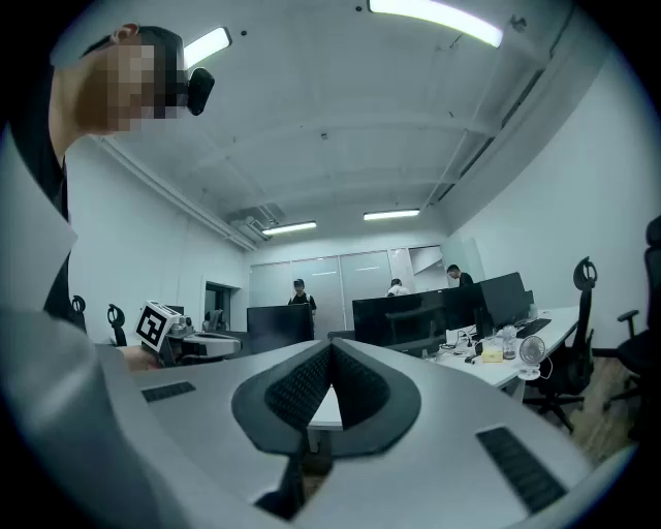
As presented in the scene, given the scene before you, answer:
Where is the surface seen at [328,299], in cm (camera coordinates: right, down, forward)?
(-7.0, 82.3, 350.4)

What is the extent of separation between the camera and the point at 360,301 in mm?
972

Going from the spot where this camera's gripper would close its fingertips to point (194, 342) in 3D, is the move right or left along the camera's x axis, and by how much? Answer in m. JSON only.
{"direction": "left", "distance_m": 0.223}

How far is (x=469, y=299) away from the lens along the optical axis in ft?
3.74

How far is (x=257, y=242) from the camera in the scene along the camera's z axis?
4.11 metres

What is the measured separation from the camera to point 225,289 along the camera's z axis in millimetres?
3570

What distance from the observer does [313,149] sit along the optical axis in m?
2.27

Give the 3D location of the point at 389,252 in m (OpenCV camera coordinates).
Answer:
(1.391, -0.254, 3.609)

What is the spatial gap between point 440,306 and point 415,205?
368.1 cm

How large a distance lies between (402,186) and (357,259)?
2050 mm

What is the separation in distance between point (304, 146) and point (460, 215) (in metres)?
3.65

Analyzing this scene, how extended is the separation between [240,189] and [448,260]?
4.98 meters

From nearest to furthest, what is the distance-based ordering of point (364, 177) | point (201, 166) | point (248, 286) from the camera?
1. point (201, 166)
2. point (364, 177)
3. point (248, 286)

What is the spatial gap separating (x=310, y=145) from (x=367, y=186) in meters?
1.41

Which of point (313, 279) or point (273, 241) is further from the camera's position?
point (273, 241)

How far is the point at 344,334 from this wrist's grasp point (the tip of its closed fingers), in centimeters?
104.3

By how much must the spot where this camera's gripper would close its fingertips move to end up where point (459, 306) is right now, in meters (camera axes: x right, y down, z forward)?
(1.145, 0.334, 1.036)

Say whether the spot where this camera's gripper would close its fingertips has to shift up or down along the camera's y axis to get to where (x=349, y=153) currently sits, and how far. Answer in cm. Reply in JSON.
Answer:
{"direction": "up", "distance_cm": 199.3}

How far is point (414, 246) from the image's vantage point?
3552 millimetres

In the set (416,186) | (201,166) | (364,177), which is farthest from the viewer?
(416,186)

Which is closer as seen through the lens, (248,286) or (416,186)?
(416,186)

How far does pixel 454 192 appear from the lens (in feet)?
9.90

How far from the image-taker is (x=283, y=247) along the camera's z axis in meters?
3.96

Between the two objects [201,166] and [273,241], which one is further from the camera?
[273,241]

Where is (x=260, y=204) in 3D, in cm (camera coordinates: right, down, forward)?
(-157.1, -130.6, 314.3)

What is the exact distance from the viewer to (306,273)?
3720 millimetres

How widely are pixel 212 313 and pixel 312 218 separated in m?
3.15
